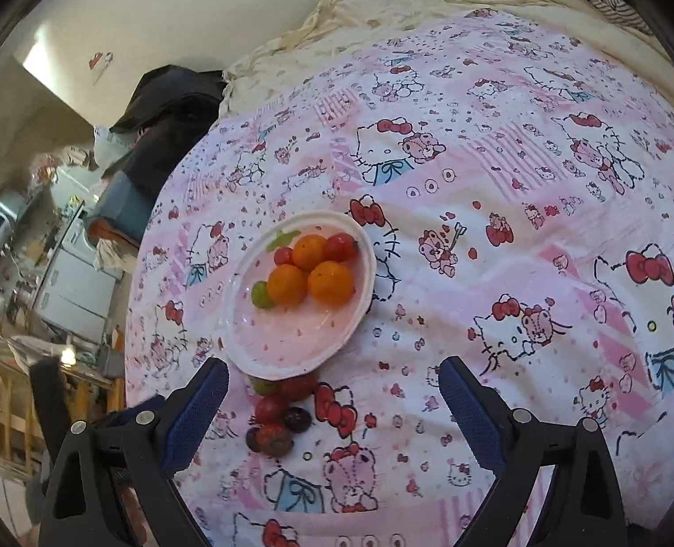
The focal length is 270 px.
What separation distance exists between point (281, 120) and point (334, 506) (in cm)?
64.9

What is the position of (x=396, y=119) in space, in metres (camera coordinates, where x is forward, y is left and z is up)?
(0.345, -0.086, 0.223)

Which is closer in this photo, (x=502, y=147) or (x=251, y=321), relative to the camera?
(x=502, y=147)

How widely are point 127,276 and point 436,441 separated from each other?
2830 millimetres

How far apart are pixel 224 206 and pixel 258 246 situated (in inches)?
6.84

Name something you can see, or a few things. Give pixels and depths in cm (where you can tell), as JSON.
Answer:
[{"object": "grape", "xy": [262, 295], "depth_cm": 30.1}, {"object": "plate", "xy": [299, 343], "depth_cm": 27.1}, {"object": "bedsheet", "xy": [499, 264], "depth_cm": 20.7}, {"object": "rumpled blanket", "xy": [299, 41]}]

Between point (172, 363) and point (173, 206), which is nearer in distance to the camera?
point (172, 363)

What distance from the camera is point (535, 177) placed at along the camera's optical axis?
7.95 inches

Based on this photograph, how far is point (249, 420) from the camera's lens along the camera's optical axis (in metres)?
0.25

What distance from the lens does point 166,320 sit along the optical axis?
0.37 meters

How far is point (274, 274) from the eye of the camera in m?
0.29

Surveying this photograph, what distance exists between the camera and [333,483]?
0.17 metres

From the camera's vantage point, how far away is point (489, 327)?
17.3cm

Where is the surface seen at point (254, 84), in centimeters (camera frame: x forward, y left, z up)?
(91.2, 33.8, 79.9)

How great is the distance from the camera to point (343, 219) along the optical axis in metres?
0.30

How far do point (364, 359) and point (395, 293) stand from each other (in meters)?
0.06

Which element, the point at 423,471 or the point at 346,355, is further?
the point at 346,355

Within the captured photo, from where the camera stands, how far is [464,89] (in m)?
0.31
